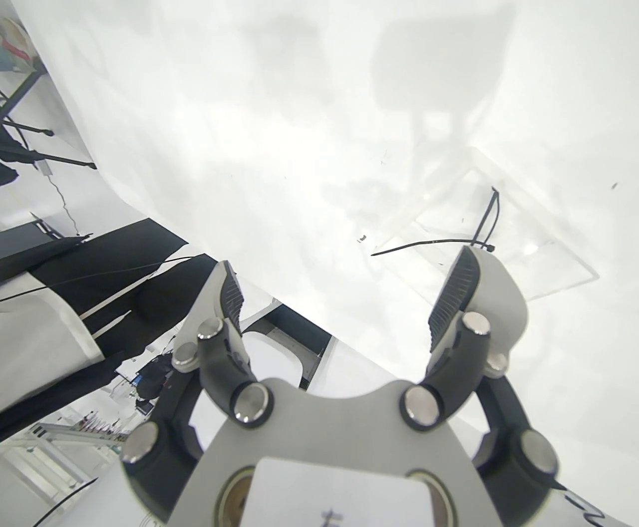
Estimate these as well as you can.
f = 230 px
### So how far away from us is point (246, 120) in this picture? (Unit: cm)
About 20cm

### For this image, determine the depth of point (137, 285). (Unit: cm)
About 63cm

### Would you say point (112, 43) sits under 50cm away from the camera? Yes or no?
Yes

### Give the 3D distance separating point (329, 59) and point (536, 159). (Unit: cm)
About 15cm

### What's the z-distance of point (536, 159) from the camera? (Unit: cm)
About 13cm

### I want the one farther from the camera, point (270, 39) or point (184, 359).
Point (270, 39)

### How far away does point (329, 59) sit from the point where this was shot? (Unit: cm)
About 15cm

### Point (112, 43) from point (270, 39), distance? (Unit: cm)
About 20cm

